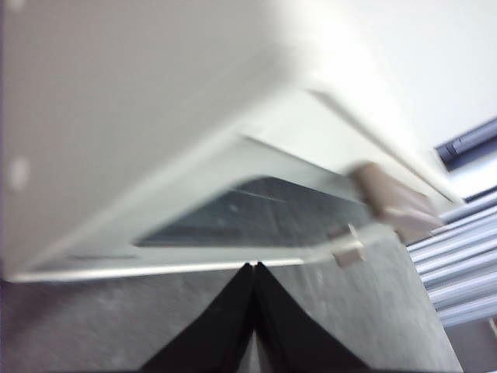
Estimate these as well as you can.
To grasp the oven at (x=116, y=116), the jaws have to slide left.
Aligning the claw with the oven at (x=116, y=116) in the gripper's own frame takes 5 centimeters left and 5 centimeters up.
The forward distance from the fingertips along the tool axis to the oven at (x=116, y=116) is 3 centimeters.
